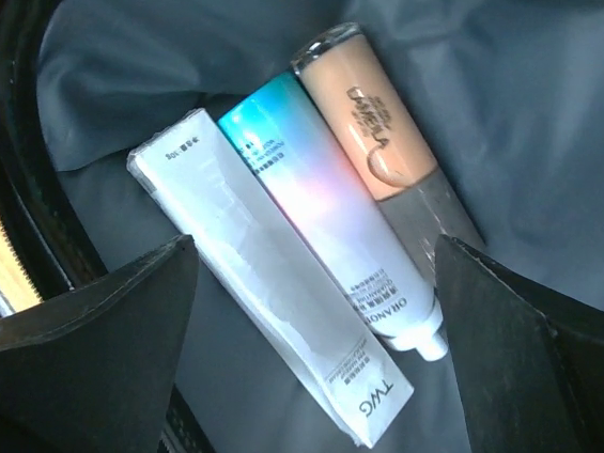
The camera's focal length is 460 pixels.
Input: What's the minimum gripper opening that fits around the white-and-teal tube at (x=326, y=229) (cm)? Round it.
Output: Looks like 3 cm.
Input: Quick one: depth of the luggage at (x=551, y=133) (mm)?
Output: Around 191 mm.
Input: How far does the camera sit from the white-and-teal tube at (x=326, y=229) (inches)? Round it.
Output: The depth is 8 in.
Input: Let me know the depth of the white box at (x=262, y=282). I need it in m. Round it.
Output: 0.19 m from the camera.
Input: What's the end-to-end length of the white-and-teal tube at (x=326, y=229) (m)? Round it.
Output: Somewhere around 0.13 m.
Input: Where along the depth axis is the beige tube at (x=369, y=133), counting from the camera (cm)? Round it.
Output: Around 18 cm.
